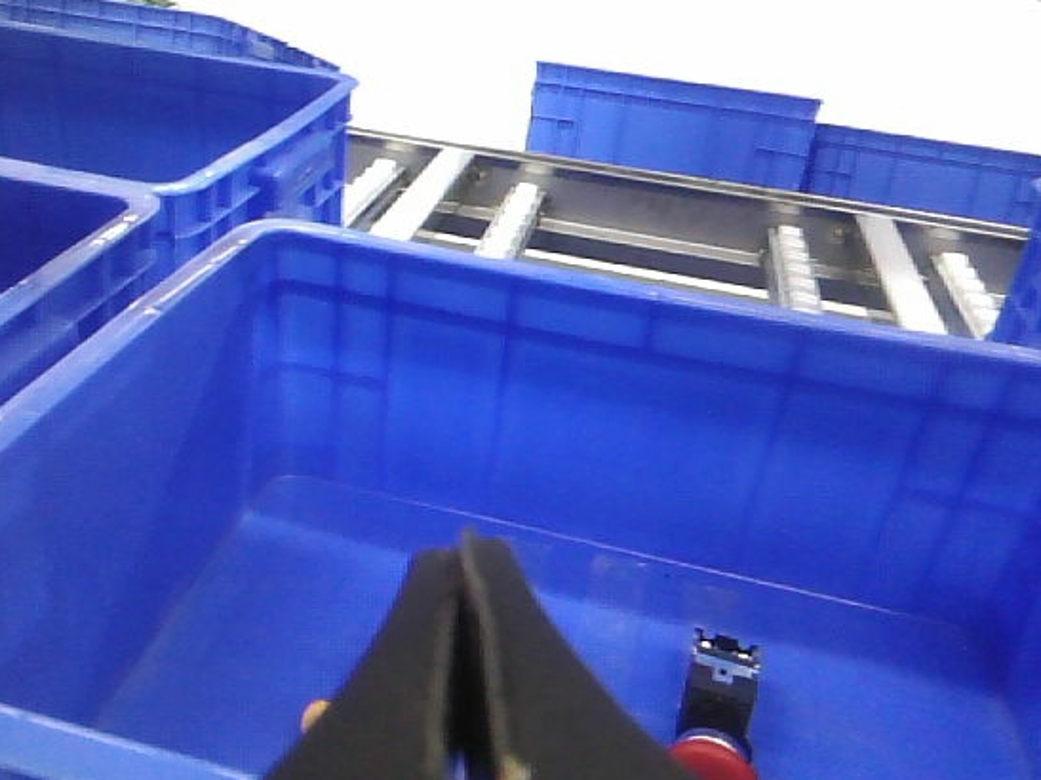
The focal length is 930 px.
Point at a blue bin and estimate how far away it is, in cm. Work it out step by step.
Location: (642, 122)
Edge pixels: (533, 106), (810, 145)
Span in pixels = √((810 − 533)² + (145 − 106)²) = 280 px
True span ≈ 32.0 cm
Distance = focal length × true span / span in pixels = 930 × 32.0 / 280 = 106.3 cm
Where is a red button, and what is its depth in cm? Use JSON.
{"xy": [712, 761], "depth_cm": 35.9}
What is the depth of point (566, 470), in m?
0.480
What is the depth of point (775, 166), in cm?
107.5
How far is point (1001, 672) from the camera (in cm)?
43.4
